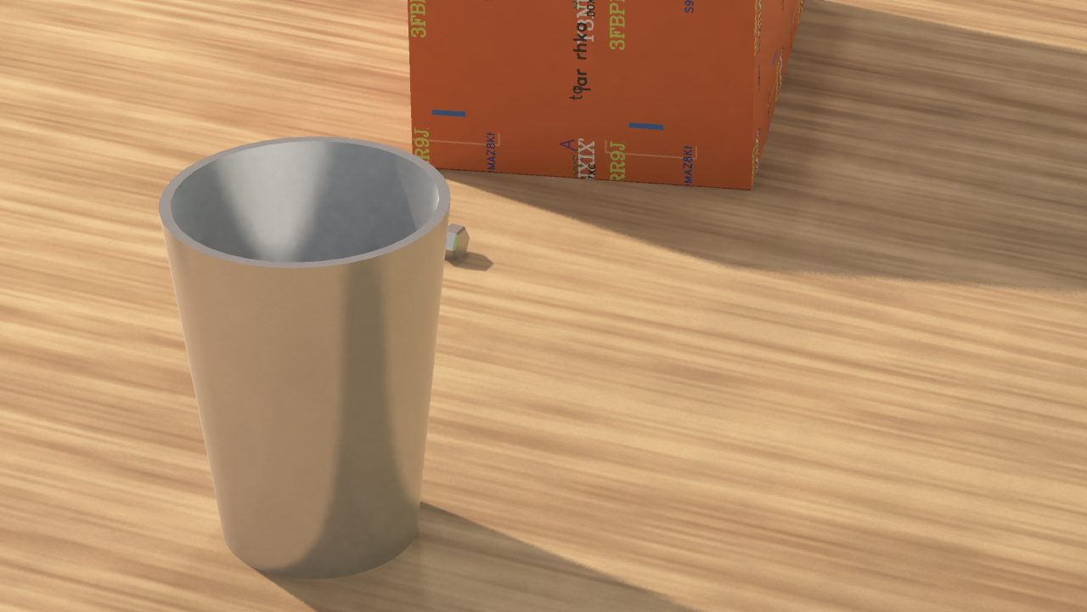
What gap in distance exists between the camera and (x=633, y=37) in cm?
112.3

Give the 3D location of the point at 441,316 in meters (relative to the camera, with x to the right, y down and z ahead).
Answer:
(-0.030, 0.003, 1.071)

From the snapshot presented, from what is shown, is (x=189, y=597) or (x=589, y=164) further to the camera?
(x=589, y=164)

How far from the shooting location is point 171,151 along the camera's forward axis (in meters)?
1.17

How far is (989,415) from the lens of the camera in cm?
101.6

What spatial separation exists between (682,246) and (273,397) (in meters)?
0.23

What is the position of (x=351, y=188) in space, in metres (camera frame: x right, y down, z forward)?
(-0.051, -0.031, 0.955)

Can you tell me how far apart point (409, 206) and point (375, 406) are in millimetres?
58

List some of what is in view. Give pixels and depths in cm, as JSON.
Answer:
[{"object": "cup", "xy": [311, 342], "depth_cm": 90.2}]

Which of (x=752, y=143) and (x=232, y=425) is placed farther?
(x=752, y=143)

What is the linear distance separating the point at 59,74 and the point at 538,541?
0.34m

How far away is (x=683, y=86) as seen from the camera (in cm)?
112.8

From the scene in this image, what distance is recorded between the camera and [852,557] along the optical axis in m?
0.95

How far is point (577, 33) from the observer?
112.6cm

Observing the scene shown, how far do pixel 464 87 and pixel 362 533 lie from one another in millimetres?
240

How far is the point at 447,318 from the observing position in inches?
42.14

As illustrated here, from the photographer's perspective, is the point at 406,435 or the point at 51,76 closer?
the point at 406,435

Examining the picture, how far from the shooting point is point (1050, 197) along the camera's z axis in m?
1.14
